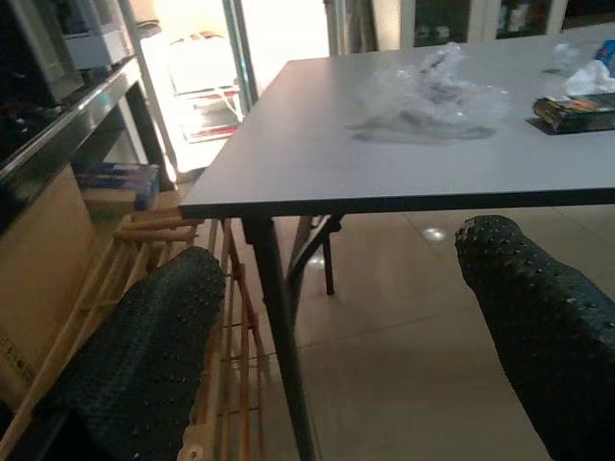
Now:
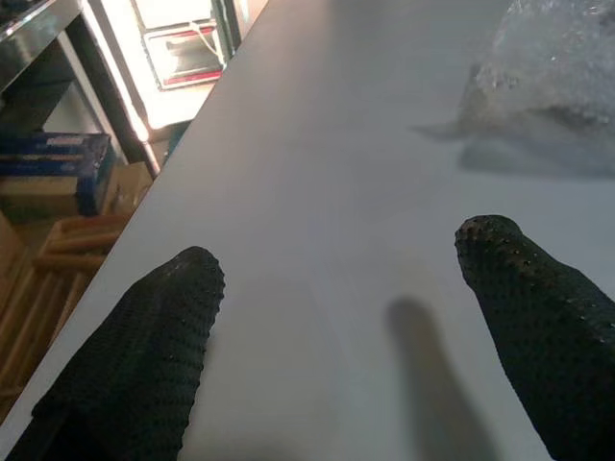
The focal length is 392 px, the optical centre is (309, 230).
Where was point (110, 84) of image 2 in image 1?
[153, 133]
